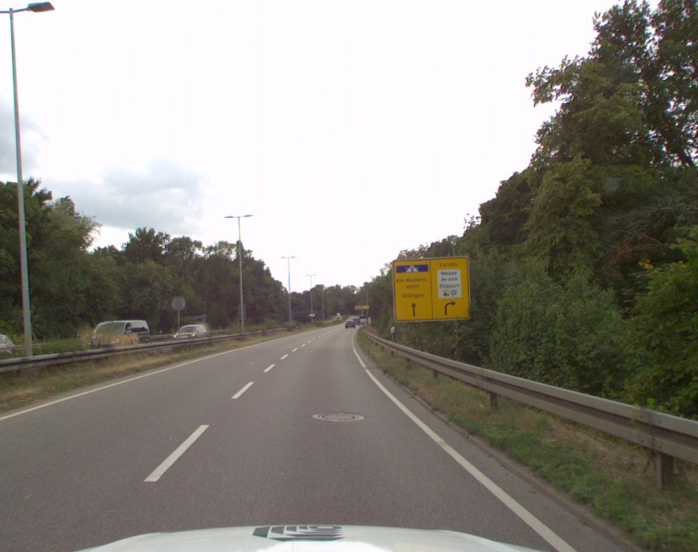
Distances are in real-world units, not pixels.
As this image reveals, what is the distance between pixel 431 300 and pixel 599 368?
25.1 ft

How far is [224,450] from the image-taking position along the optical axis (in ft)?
20.8

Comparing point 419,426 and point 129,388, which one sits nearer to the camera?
point 419,426

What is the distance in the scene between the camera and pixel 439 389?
36.1ft

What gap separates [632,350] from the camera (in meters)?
12.4

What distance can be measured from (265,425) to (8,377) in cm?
825

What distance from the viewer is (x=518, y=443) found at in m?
6.18

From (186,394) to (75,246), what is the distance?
54.4m

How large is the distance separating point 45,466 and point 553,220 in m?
22.4

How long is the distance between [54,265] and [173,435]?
4425 centimetres

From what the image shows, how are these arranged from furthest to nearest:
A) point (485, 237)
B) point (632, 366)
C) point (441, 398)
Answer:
point (485, 237) → point (632, 366) → point (441, 398)

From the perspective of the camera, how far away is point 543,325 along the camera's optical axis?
1489cm

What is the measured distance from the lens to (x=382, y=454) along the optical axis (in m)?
6.39

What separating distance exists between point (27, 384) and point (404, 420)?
31.6ft

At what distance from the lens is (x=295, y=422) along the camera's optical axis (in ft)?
26.9

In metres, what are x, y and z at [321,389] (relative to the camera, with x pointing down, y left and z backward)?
(2.65, 0.73, -12.50)

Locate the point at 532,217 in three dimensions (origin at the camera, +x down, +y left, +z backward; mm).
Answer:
(-2382, -7754, -24925)

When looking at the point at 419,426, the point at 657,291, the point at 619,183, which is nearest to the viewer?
the point at 419,426

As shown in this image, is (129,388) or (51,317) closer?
(129,388)

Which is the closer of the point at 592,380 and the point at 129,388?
the point at 129,388

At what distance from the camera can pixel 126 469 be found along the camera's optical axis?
5381 millimetres

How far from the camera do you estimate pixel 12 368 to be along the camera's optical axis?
12175 mm

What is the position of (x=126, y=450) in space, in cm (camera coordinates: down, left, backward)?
(211, 276, -624)
